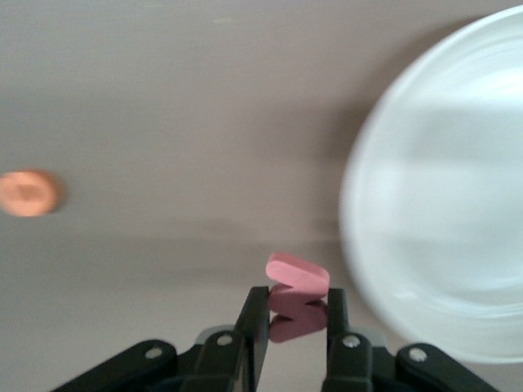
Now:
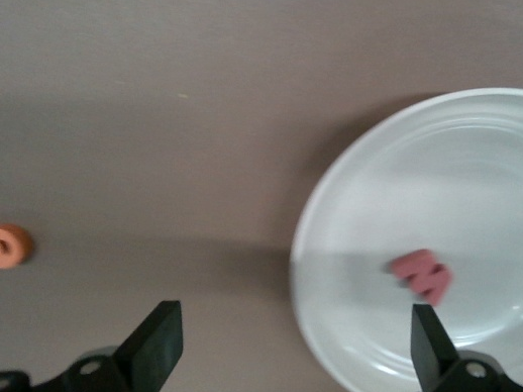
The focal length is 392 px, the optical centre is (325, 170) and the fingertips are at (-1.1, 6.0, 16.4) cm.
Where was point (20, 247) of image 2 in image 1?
[51, 194]
